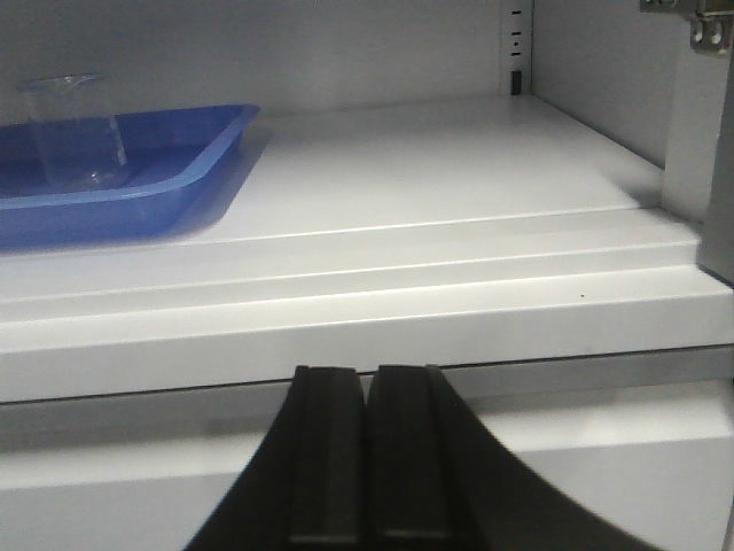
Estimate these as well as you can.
1. how far the surface at 645,400 from the metal hinge at 707,33
A rough figure will do.
Looks like 6 inches.
2. How much distance separates the camera from the metal hinge at 707,33? A rough figure will do.
Close to 8 inches.
3. Relative to the camera, is the surface at 276,441 nearer than the surface at 645,400?
Yes.
4. Quick one: depth of the surface at 158,362? A rough figure will do.
Looks like 9 inches.
